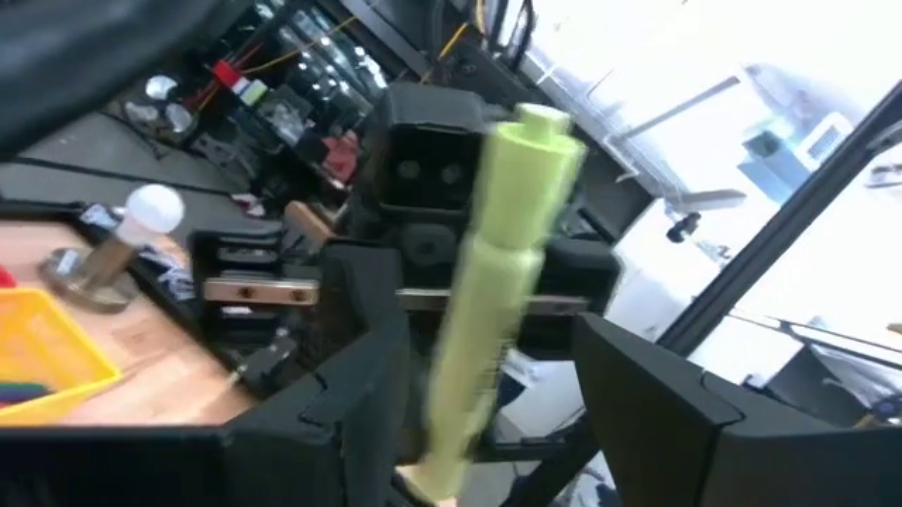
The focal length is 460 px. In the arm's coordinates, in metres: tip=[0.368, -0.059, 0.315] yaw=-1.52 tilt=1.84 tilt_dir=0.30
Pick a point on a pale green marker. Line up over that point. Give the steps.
Pale green marker: pixel (530, 152)
Spot straight below the gripper: (496, 337)
Error right in the picture ~ -0.022 m, after correcting for the viewing angle (in raw pixels, the point is right of the landing spot)
Error up in the picture ~ -0.022 m, after correcting for the viewing angle (in raw pixels, the point is above the landing spot)
Picture right, in the arm's axes = (cos(yaw), sin(yaw)) = (cos(-1.52), sin(-1.52)) = (0.051, -0.999)
Picture up, in the arm's axes = (-sin(yaw), cos(yaw)) = (0.999, 0.051)
Move = error right * picture right + error up * picture up = -0.022 * (0.051, -0.999) + (-0.022) * (0.999, 0.051) = (-0.023, 0.021) m
Goal = tip + move = (0.368, -0.059) + (-0.023, 0.021) = (0.345, -0.038) m
Distance to move = sqrt((-0.023)**2 + 0.021**2) = 0.031 m
Lined up already (within 0.02 m)? 0.031 >= 0.02, so no
